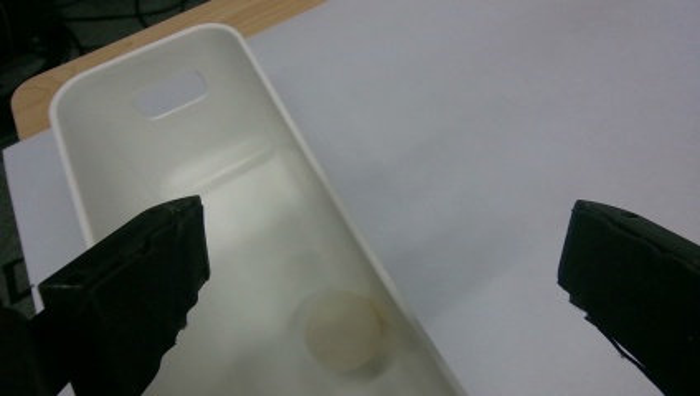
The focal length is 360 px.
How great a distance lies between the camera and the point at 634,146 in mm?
251

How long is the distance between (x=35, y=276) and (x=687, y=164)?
0.447 metres

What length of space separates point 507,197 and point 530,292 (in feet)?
0.207

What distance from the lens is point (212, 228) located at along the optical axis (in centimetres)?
24.2

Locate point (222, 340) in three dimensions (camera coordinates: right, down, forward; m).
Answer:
(-0.076, 0.085, 0.212)

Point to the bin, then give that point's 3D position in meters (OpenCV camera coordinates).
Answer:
(205, 30), at (-0.077, -0.089, 0.188)

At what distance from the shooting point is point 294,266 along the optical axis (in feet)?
0.749

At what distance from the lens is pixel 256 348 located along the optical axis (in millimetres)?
210

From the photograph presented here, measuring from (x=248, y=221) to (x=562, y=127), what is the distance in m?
0.234

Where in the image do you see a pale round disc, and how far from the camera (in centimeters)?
[344, 329], 20.9 centimeters

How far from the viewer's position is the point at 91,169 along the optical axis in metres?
0.177

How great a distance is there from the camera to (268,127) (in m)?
0.252

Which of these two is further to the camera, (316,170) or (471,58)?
(471,58)

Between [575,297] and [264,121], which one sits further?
[264,121]

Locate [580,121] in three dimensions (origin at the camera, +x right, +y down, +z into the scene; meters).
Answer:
(0.169, -0.057, 0.261)

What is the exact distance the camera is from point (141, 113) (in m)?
0.210

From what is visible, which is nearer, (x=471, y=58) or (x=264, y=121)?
(x=264, y=121)

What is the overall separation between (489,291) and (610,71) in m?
0.206

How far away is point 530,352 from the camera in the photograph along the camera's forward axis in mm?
200
